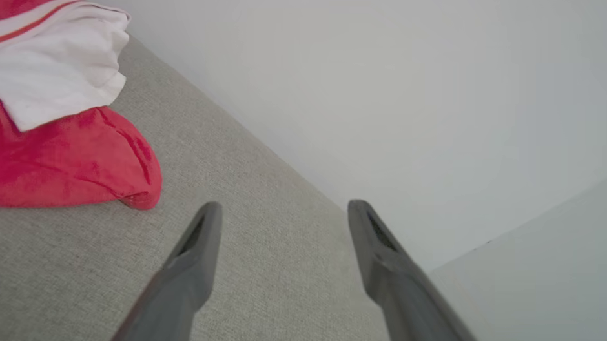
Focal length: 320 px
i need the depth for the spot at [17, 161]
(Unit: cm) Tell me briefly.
The camera is 17.0 cm from the spot at [17, 161].
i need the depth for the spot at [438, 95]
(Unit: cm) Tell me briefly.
The camera is 57.6 cm from the spot at [438, 95].
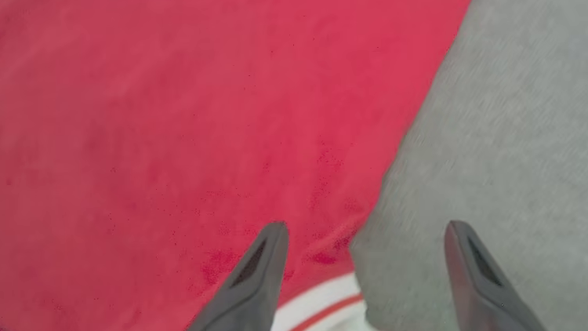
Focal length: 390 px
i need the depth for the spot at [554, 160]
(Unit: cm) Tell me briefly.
The camera is 21.2 cm from the spot at [554, 160].
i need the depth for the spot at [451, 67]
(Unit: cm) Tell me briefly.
The camera is 24.9 cm from the spot at [451, 67].
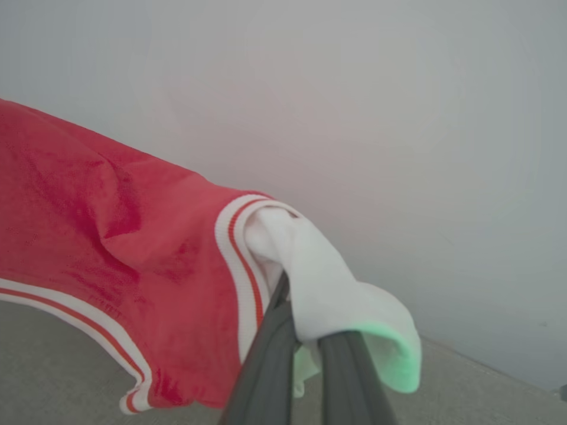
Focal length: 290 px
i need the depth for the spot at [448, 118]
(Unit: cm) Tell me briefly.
The camera is 24.1 cm from the spot at [448, 118].
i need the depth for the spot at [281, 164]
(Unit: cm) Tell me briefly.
The camera is 33.1 cm from the spot at [281, 164].
